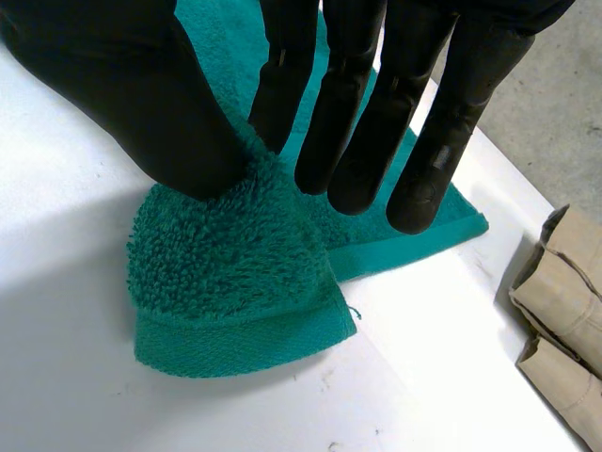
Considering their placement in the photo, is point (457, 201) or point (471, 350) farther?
point (457, 201)

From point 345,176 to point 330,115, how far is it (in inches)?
1.05

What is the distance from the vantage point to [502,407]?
0.662 ft

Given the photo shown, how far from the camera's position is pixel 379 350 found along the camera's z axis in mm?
175

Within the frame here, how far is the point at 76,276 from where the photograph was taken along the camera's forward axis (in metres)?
0.12

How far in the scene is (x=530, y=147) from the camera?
22.72 inches

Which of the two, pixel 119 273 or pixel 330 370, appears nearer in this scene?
pixel 119 273

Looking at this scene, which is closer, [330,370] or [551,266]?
[330,370]

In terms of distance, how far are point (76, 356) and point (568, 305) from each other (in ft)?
0.86

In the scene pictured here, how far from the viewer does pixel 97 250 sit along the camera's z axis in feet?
0.42

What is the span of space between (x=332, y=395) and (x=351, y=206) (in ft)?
0.25

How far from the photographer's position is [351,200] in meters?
0.12

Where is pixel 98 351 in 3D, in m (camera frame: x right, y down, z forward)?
(-0.060, 0.039, 0.110)

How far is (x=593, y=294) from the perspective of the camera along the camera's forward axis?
24.1cm

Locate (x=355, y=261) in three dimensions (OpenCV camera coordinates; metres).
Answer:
(0.031, 0.021, 0.202)

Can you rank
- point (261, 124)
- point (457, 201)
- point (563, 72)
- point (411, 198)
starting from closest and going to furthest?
point (411, 198) < point (261, 124) < point (457, 201) < point (563, 72)

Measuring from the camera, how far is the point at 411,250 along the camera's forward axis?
240 millimetres

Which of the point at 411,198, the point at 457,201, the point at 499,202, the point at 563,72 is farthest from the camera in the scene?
the point at 563,72

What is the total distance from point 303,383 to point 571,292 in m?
0.20

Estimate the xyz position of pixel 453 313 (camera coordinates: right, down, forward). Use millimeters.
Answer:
(97, 56, 229)

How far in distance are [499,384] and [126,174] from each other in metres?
0.23

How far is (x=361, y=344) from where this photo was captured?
0.17 m

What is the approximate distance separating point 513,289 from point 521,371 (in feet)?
0.18
